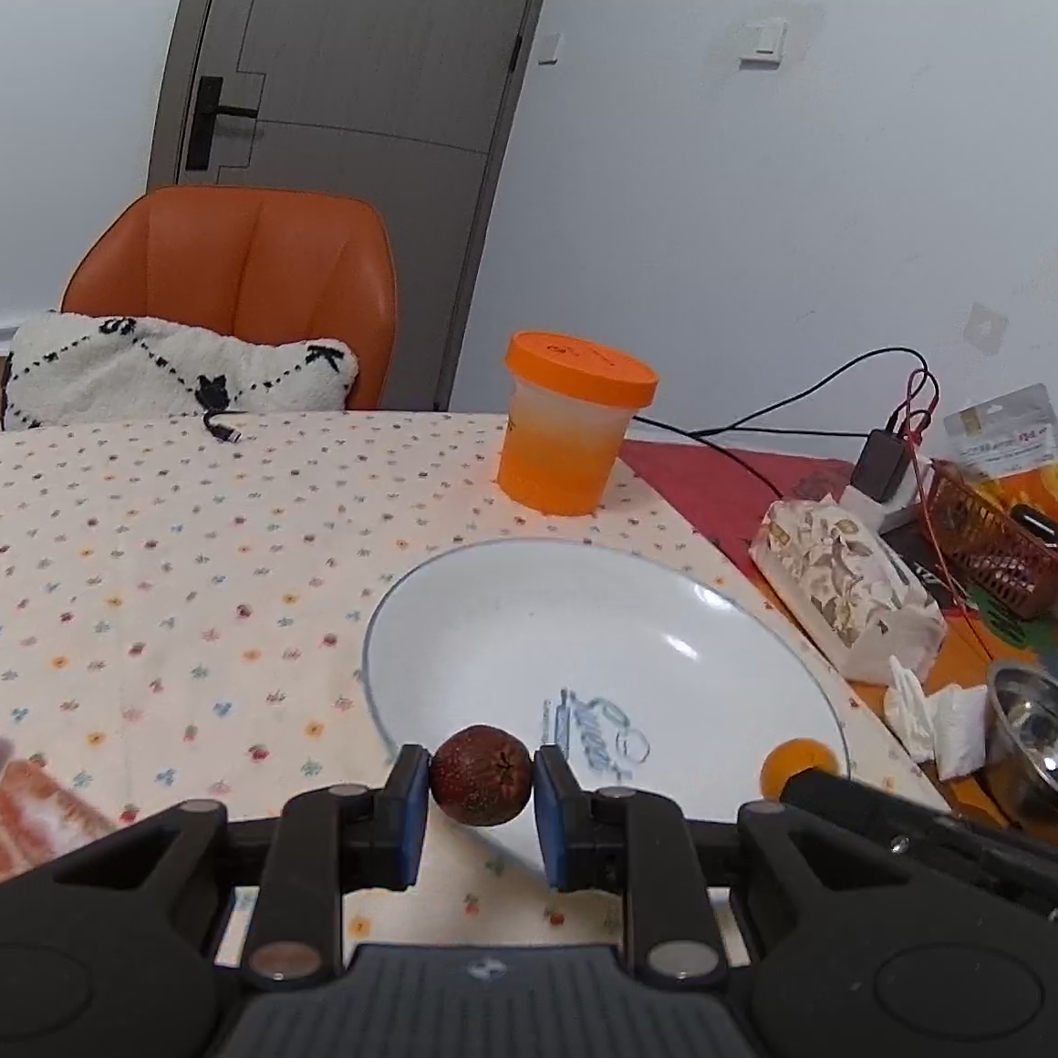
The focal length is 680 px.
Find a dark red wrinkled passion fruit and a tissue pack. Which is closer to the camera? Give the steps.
Dark red wrinkled passion fruit: at (482, 783), depth ≈ 14.1 cm
Tissue pack: at (846, 586), depth ≈ 36.6 cm
Compare the depths: 14.1 < 36.6
Closer to the camera: dark red wrinkled passion fruit
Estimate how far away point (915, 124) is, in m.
0.610
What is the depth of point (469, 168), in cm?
149.7
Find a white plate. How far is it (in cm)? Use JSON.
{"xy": [492, 630], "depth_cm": 31.4}
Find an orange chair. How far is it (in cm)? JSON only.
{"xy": [244, 284], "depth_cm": 82.0}
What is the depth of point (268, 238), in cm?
80.0
